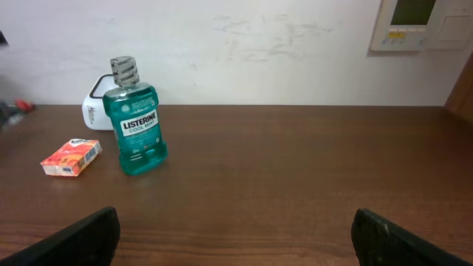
At what distance from the camera does the bottle appear? Give it in cm. Roughly is fine. Answer in JSON.
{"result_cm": 33}
How far is the bottle laterally from where the fingertips are? Give it in cm. Roughly is fine. Answer in JSON. Count right as positive.
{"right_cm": -14}
